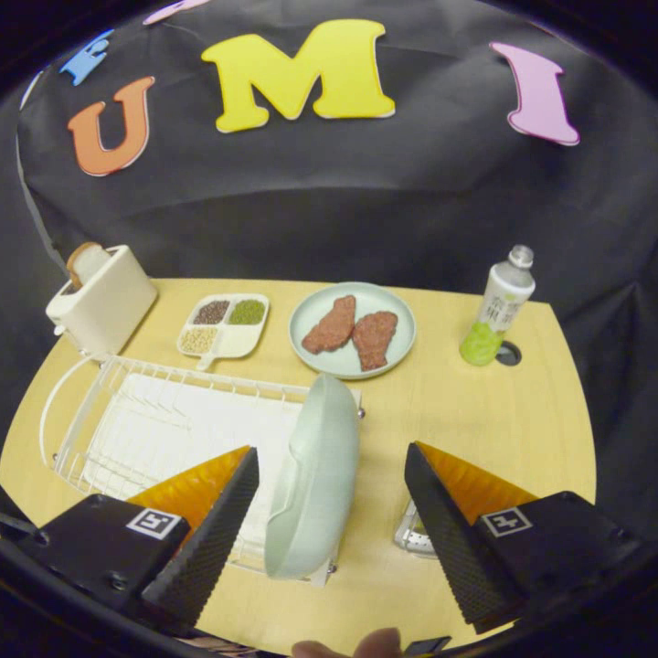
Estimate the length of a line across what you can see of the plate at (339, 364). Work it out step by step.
Real size ≈ 21.1 cm
Edge pixels: (289, 331), (415, 331)
Size in pixels = 415 − 289 = 126 px
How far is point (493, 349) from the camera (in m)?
0.40
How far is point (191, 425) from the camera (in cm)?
37.0
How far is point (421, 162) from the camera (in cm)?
43.8
